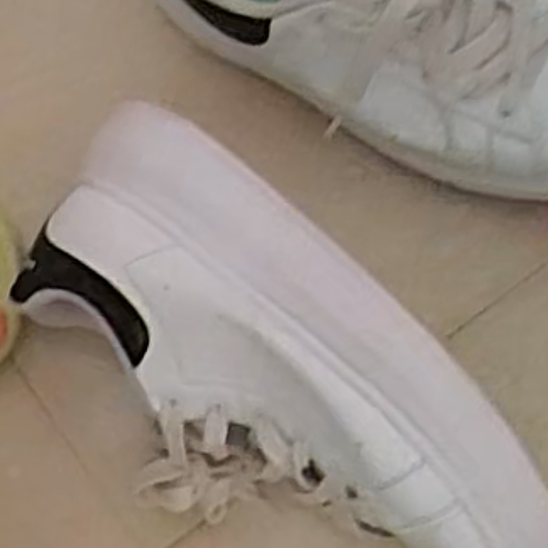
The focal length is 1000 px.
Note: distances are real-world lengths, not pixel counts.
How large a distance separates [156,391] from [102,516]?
0.080 m

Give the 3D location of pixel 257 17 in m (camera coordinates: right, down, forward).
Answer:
(-0.007, -0.113, 0.441)

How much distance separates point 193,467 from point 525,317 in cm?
17.8

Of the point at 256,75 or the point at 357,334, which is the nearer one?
the point at 357,334

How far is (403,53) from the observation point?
17.59 inches

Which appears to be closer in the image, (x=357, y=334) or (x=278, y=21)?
(x=357, y=334)

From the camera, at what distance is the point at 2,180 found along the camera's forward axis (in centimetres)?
48.6

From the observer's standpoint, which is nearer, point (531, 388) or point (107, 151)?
point (107, 151)

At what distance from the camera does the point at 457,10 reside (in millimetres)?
446

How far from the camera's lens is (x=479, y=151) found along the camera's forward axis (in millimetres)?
455

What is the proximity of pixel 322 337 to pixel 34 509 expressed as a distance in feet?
0.547

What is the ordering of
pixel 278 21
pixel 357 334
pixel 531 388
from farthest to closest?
1. pixel 531 388
2. pixel 278 21
3. pixel 357 334

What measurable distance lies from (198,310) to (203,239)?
0.030 m

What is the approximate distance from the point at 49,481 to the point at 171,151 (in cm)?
16.3

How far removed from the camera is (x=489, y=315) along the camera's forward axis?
50.0 cm

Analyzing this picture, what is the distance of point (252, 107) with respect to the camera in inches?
20.56

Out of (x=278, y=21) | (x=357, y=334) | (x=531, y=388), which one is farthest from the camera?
(x=531, y=388)

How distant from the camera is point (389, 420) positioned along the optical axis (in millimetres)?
381

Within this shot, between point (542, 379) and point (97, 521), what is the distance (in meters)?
0.220

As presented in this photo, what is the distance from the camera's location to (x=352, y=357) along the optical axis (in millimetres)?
386

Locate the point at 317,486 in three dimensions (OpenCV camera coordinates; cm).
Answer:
(1.8, 9.0, 42.9)

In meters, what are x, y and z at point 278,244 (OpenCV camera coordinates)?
(0.002, -0.012, 0.400)

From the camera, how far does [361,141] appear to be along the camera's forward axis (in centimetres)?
50.0
